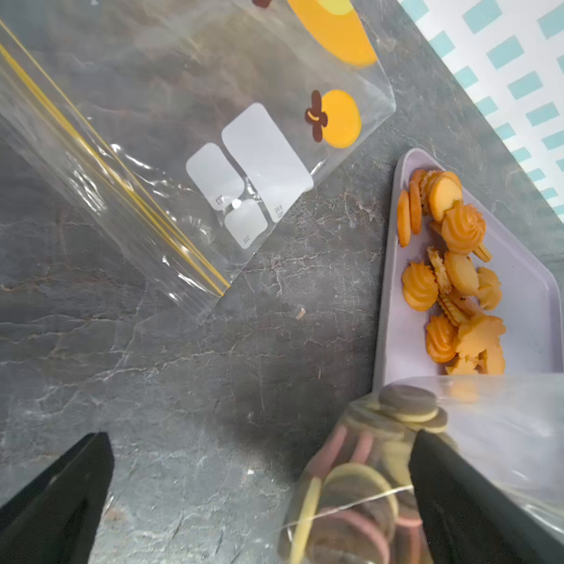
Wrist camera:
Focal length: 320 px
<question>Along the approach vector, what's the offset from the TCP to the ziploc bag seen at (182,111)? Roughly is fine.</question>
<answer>I'd say 13 cm.</answer>
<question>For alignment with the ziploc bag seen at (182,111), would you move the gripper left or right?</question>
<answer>My answer: left.</answer>
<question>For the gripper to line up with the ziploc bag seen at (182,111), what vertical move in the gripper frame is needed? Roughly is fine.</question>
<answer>I'd say 8 cm up.</answer>
